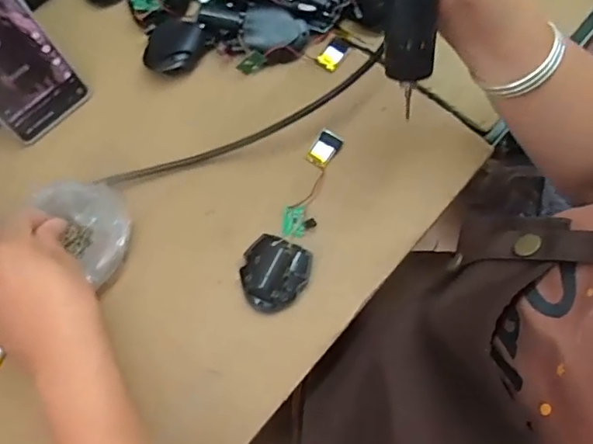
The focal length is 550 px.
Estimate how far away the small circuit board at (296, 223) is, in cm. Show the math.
Endpoints: (281, 222), (316, 222)
Physical size ≈ 2.9 cm
Size in pixels = 316 - 281 = 35 px
Depth = focal length * physical size / size in pixels = 550 * 2.9 / 35 = 45.6 cm
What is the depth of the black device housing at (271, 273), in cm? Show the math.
Endpoints: (271, 234), (271, 313)
Physical size ≈ 6.4 cm
Size in pixels = 313 - 234 = 79 px
Depth = focal length * physical size / size in pixels = 550 * 6.4 / 79 = 44.6 cm
